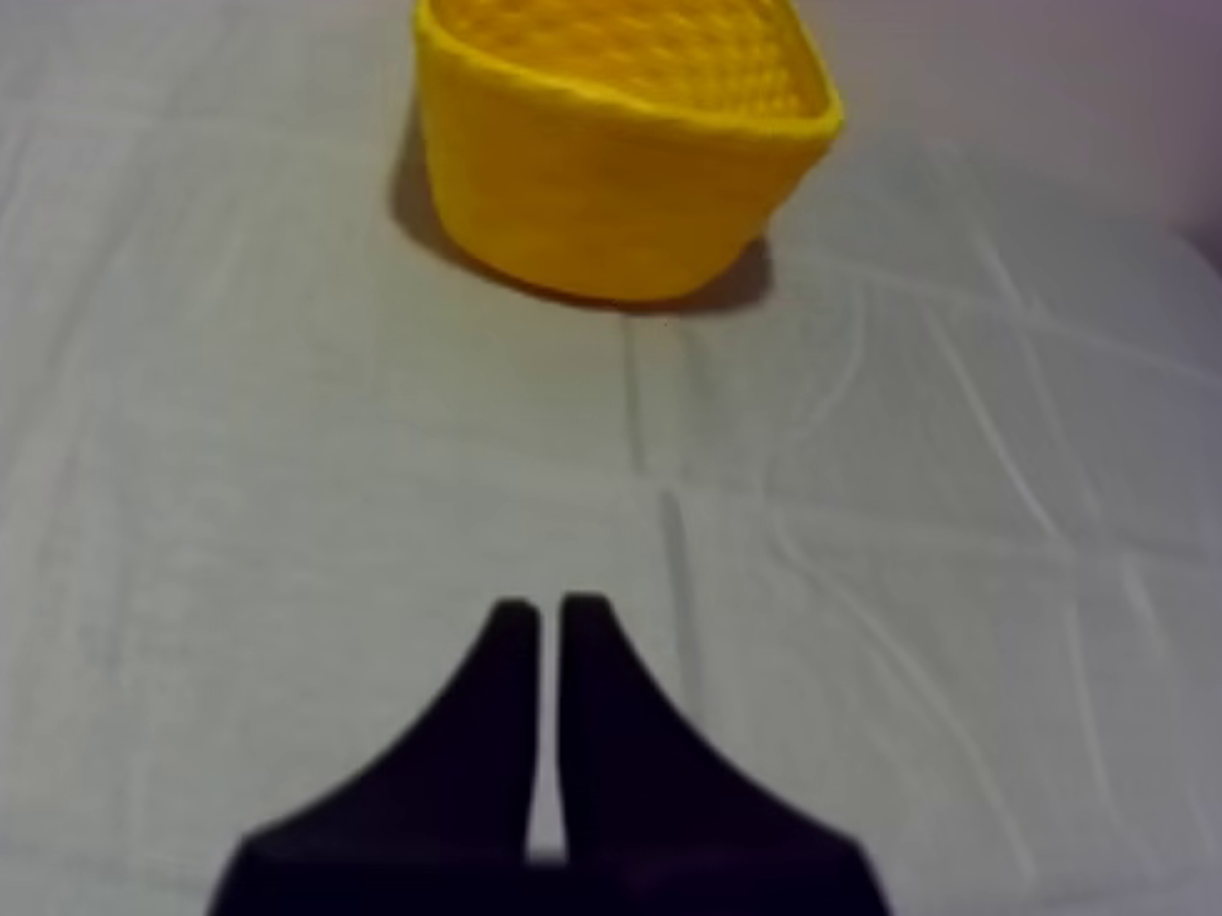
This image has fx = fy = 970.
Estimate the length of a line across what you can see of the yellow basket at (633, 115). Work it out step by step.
True size ≈ 15.8 cm
Edge pixels: (426, 140), (830, 140)
Apparent size = 830 - 426 = 404 px
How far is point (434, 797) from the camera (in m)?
0.077
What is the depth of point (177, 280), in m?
0.354
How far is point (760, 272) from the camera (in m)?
0.462
